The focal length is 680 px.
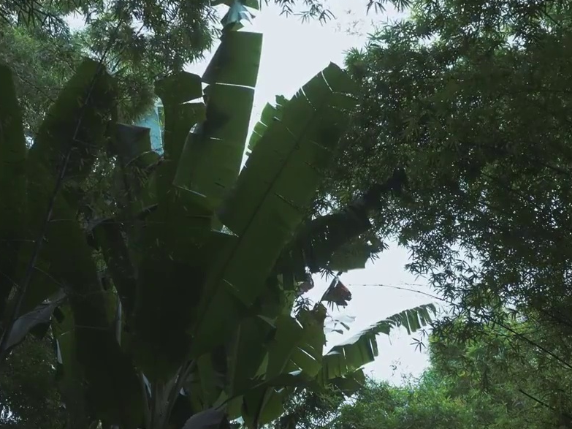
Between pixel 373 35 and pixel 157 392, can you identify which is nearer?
pixel 157 392

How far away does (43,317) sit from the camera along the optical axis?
3.00m

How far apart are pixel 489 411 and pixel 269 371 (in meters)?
2.69

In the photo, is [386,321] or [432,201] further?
[386,321]

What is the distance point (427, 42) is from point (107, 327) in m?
2.48

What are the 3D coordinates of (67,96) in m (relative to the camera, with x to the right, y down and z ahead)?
(-0.89, -0.48, 2.74)

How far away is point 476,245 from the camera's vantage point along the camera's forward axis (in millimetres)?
3376

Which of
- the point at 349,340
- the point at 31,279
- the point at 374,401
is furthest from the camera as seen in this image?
the point at 374,401

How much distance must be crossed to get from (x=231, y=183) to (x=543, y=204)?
4.53ft

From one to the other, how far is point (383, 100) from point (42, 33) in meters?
2.04

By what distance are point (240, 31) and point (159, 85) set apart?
52cm

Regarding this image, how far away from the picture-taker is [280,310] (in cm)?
344

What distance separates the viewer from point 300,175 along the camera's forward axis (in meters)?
3.01

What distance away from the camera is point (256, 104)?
357 centimetres

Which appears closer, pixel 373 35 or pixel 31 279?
pixel 31 279

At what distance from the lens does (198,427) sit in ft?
9.34

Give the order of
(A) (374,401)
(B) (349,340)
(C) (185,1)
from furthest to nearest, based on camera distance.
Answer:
(A) (374,401) → (B) (349,340) → (C) (185,1)

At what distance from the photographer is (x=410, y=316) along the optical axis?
4.18m

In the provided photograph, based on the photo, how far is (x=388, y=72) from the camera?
12.3 feet

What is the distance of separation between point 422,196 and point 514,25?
888 mm

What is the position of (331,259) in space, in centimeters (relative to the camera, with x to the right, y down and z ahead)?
(22, 22, 345)

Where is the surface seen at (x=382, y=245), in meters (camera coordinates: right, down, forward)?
(0.54, 0.18, 3.93)

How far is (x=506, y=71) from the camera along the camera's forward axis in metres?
2.84
